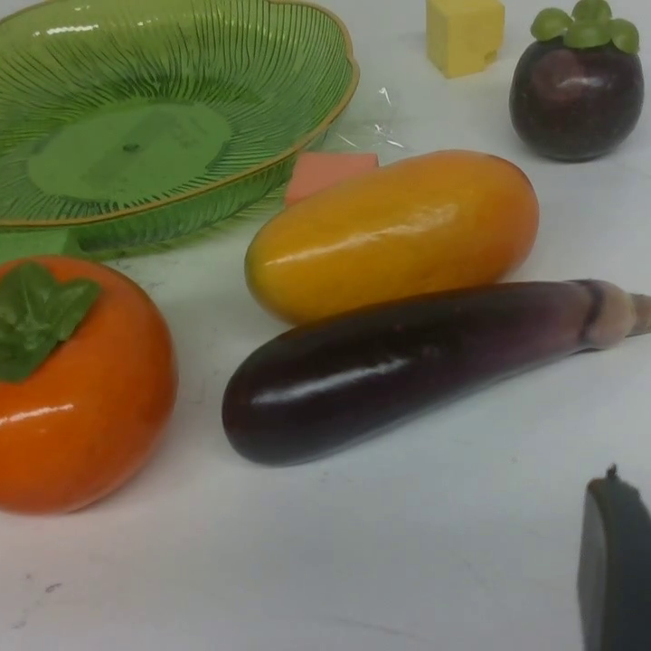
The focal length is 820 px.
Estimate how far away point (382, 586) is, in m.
0.241
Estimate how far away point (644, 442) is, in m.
0.273
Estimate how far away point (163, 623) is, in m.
0.238
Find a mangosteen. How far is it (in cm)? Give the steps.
Location: (575, 91)
Endpoints: (512, 81), (644, 81)
Size in the image = 644 - 512 = 132 px
Real size: about 5.9 cm
Depth = focal length * real size / size in the image = 820 * 5.9 / 132 = 36.7 cm
